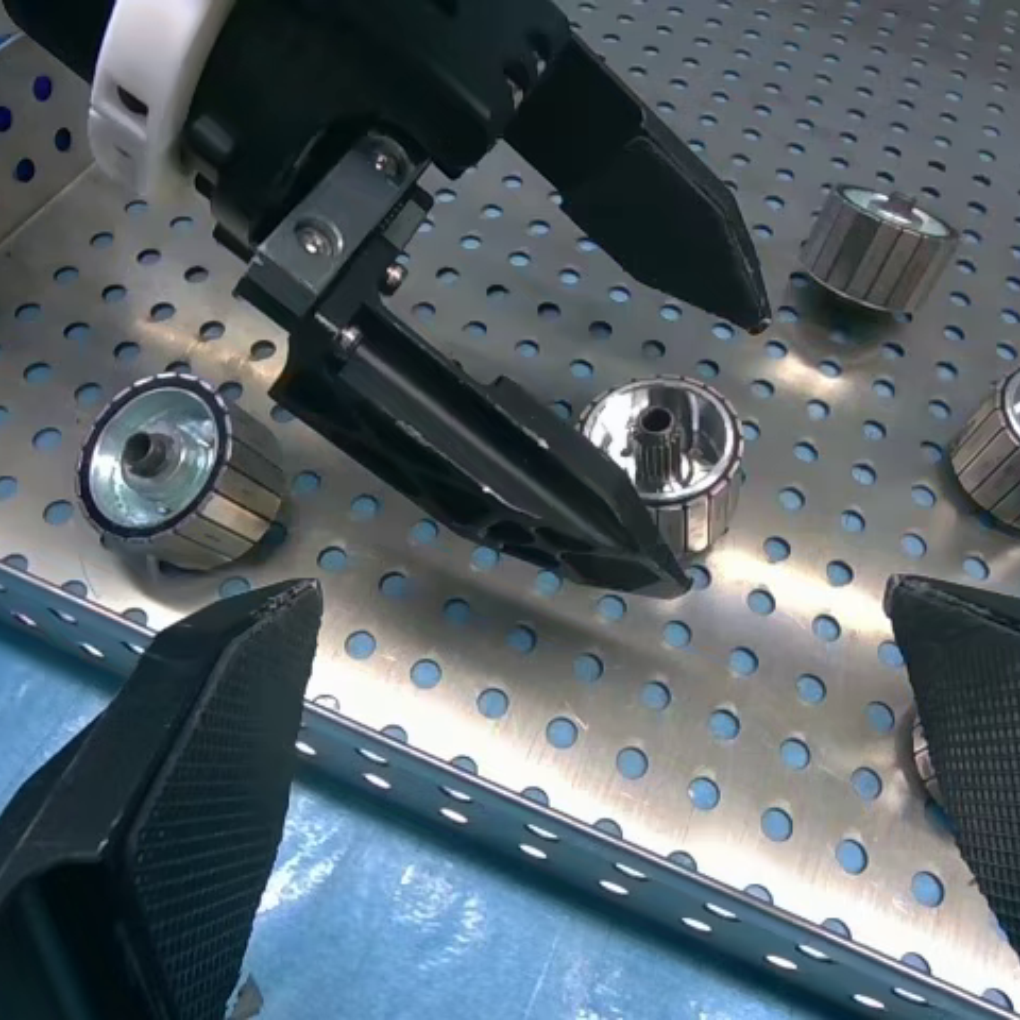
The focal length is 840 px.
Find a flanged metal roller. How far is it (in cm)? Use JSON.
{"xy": [183, 483], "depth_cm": 17.1}
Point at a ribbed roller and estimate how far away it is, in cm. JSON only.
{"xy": [876, 249], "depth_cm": 22.9}
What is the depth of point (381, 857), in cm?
16.9
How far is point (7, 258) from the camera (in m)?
0.235
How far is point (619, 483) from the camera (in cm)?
14.2
